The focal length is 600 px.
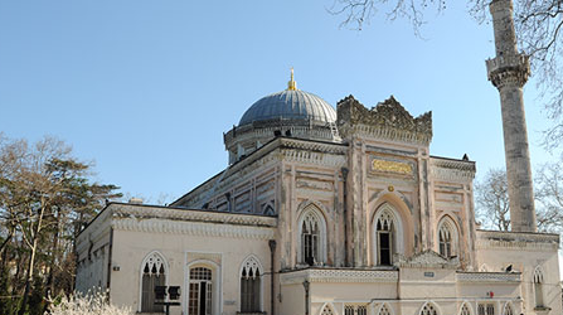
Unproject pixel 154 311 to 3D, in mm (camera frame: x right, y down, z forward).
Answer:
(-5088, 6199, 24224)

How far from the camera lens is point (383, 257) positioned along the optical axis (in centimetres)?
2951

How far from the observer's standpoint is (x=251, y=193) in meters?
30.5

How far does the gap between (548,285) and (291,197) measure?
17.5m

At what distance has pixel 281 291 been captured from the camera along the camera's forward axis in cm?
2613

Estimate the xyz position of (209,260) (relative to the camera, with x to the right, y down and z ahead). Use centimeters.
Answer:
(-307, 442, 2584)

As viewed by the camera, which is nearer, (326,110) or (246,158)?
(246,158)

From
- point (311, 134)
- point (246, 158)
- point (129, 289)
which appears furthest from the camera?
point (311, 134)

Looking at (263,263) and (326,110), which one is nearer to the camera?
(263,263)

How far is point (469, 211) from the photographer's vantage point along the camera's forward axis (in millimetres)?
31290

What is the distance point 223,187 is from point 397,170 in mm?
10326

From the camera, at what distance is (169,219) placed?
25279mm

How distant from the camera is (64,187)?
4109cm

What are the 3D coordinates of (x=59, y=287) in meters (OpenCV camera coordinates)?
(-16.62, 9.82, 45.89)

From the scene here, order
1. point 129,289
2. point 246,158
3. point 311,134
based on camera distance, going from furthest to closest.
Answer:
point 311,134 > point 246,158 > point 129,289

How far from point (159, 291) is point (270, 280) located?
11.1 meters

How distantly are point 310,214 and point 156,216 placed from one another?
23.4 ft

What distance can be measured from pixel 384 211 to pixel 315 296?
24.8 feet

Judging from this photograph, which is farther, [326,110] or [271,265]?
[326,110]

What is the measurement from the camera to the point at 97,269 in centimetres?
2739

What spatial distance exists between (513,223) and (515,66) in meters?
10.1

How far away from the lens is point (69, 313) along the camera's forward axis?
19693mm

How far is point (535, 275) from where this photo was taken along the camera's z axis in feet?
110
